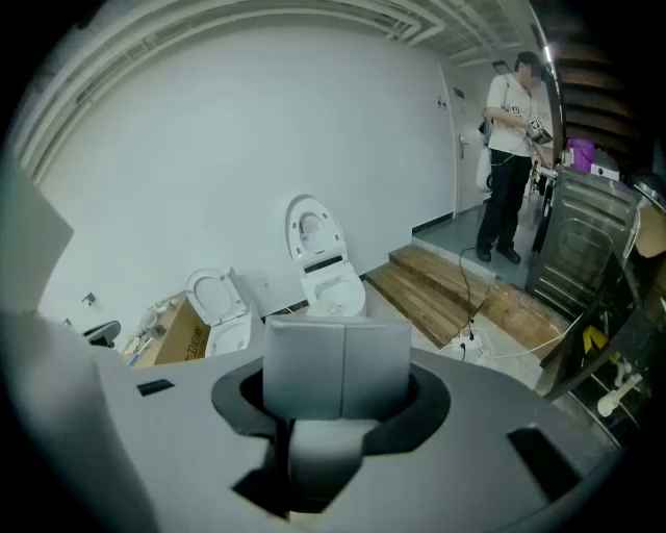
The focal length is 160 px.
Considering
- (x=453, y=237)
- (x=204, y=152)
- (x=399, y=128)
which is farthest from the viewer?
(x=453, y=237)

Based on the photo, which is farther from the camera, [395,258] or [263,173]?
[395,258]

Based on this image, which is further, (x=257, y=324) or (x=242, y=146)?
(x=257, y=324)

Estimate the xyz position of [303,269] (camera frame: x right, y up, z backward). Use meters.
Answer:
(-0.213, -0.039, -1.135)

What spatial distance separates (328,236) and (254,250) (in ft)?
1.94

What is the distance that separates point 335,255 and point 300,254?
272mm

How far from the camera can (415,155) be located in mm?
1321

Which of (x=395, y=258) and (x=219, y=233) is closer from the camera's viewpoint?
(x=219, y=233)

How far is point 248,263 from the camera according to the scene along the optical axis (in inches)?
46.61

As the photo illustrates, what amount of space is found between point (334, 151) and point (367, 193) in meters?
0.46

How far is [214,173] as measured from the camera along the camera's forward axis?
0.84 meters

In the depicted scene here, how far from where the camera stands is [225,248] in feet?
3.50

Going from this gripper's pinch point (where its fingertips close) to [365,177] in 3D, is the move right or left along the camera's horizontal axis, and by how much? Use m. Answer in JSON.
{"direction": "right", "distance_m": 0.294}

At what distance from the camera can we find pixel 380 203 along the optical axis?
1404mm

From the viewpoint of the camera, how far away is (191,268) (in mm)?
1005

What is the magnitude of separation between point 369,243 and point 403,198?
0.59 m

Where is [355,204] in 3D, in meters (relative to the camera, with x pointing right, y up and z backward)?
(0.199, 0.517, -1.318)

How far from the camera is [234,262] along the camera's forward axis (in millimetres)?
1137

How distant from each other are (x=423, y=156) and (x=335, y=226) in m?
1.30

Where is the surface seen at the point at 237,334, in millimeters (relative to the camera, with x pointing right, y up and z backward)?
(-677, -507, -972)

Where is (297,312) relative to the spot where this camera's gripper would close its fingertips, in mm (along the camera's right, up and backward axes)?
(-348, -438, -1410)

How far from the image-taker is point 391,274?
1.56 m

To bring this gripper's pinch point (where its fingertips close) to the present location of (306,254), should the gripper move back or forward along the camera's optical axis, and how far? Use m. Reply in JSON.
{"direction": "forward", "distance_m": 0.996}

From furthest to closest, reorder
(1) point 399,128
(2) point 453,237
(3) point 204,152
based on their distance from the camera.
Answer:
(2) point 453,237 → (1) point 399,128 → (3) point 204,152

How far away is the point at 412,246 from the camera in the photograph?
1714 mm

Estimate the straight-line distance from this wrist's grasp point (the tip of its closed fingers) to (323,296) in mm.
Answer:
1148

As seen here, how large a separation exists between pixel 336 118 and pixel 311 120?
7.98 inches
